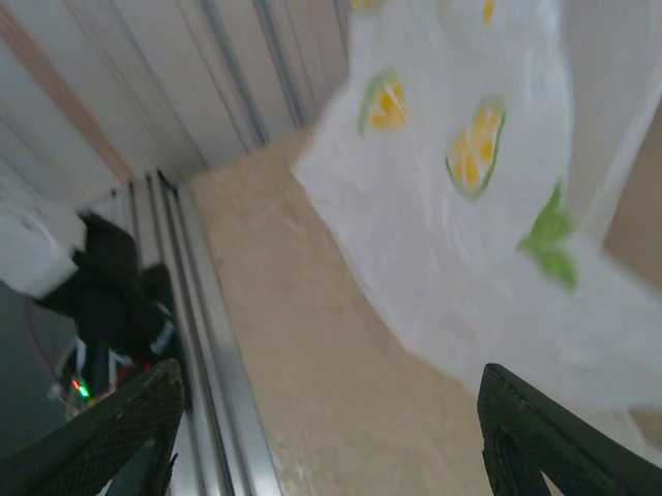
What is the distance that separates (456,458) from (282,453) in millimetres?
139

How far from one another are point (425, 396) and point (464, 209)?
165 mm

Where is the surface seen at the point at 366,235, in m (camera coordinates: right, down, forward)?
(0.033, -0.009, 0.351)

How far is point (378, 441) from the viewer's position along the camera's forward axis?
0.325 m

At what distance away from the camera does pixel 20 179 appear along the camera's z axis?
0.594 m

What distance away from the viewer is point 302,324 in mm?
411

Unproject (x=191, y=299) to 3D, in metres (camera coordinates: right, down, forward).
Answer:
(-0.158, 0.062, 0.471)

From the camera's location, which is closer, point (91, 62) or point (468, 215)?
point (468, 215)

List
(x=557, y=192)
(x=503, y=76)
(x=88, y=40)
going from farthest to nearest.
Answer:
1. (x=88, y=40)
2. (x=503, y=76)
3. (x=557, y=192)

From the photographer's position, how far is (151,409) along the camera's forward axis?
8.2 centimetres

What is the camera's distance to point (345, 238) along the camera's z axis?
35.8 cm

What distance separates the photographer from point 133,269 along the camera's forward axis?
1.193ft

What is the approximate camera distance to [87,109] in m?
0.570

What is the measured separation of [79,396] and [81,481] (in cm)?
42.9

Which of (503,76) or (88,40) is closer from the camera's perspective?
(503,76)

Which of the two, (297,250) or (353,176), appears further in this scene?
(297,250)

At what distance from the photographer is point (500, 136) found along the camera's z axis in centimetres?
23.1

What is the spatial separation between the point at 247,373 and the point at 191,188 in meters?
0.329

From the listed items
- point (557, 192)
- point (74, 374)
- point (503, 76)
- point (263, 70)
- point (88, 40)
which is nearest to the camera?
point (557, 192)

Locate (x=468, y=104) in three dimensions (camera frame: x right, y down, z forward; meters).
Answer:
(0.096, -0.097, 0.278)

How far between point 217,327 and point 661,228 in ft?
1.480

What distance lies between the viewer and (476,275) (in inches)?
10.61

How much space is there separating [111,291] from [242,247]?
0.183 m
